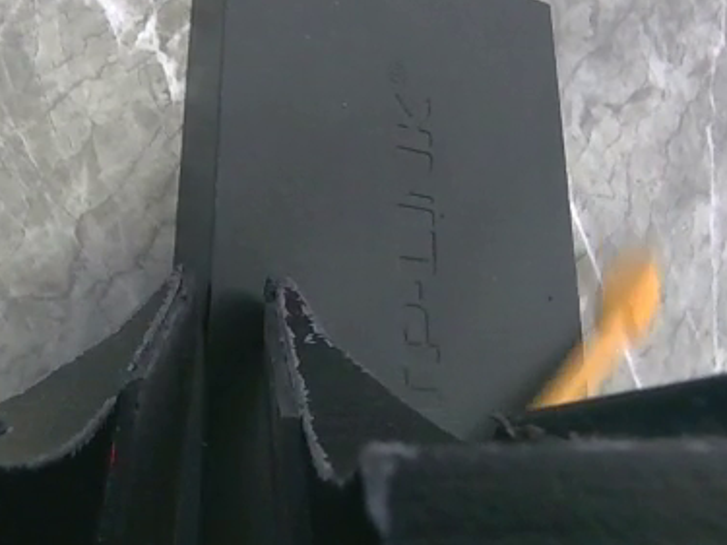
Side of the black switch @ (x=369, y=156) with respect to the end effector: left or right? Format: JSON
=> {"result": "right"}
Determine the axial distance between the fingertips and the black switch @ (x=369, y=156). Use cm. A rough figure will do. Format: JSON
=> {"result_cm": 4}
